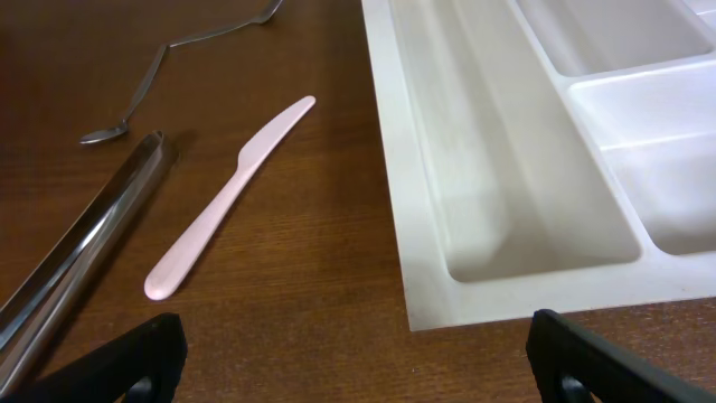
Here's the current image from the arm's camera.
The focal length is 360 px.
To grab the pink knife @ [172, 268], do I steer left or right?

Left.

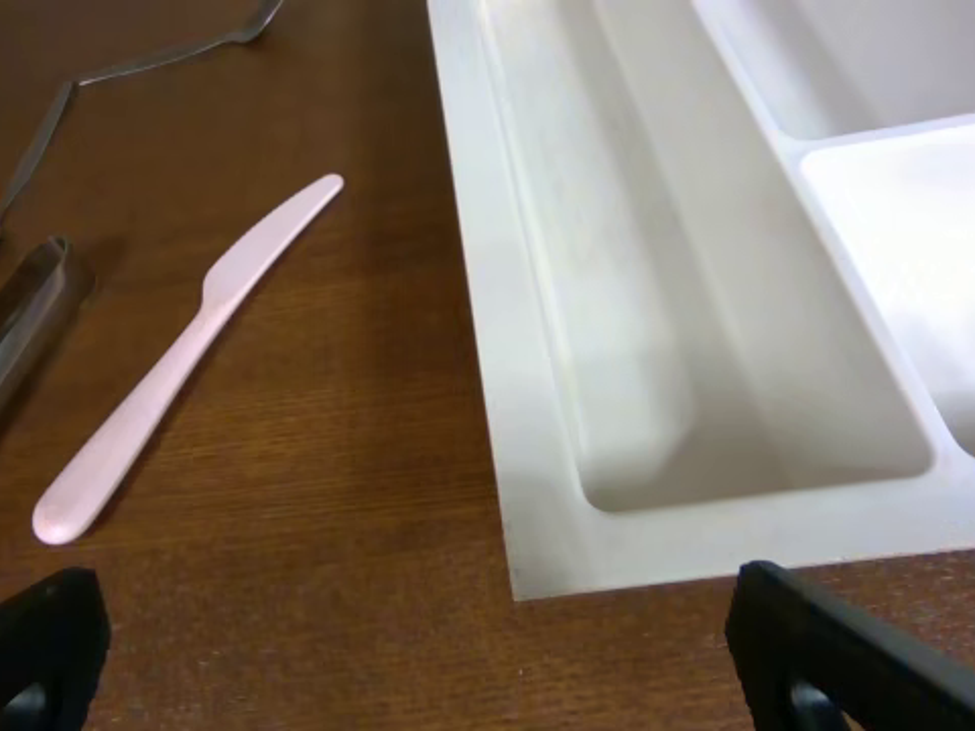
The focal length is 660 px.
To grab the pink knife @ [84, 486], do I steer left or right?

Left.

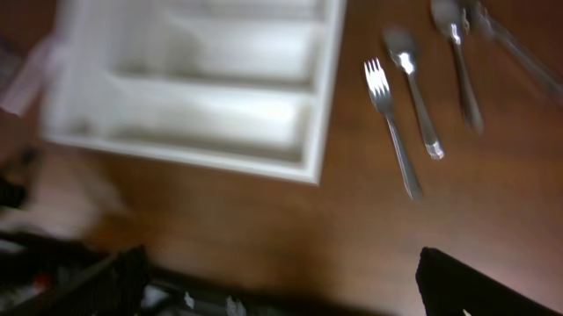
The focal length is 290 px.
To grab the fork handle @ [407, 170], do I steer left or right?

Right.

